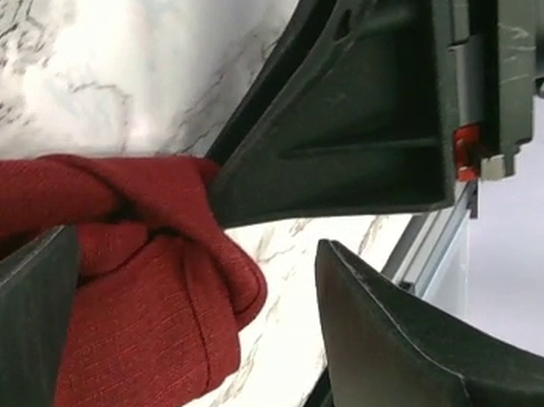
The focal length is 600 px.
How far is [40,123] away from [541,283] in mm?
651

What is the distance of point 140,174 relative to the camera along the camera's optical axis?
177 millimetres

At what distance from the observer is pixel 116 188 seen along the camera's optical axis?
16.6 centimetres

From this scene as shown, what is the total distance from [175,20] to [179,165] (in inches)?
1.97

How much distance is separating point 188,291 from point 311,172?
5.5cm

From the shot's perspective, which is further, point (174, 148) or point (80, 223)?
point (174, 148)

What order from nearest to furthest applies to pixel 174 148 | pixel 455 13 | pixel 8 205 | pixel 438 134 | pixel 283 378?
pixel 8 205 < pixel 455 13 < pixel 438 134 < pixel 174 148 < pixel 283 378

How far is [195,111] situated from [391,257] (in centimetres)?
28.4

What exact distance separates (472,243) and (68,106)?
0.606 meters

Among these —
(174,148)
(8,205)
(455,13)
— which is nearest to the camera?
(8,205)

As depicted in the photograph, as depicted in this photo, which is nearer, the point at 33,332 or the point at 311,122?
the point at 33,332

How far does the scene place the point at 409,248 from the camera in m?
0.504

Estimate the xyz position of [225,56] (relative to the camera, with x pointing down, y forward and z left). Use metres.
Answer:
(-0.057, 0.231, 0.018)

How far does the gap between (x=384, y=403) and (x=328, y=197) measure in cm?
11.6

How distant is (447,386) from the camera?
6.6cm

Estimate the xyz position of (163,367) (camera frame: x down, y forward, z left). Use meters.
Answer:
(0.050, 0.183, 0.033)

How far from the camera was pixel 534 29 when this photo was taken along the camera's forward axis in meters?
0.164

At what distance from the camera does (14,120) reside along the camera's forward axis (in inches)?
5.95

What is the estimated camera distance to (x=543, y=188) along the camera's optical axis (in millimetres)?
630

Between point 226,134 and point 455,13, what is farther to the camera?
point 226,134

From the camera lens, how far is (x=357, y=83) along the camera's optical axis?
183mm

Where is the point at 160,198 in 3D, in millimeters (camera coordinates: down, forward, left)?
(-1, 177, 33)

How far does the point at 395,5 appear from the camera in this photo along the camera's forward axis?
0.164 m
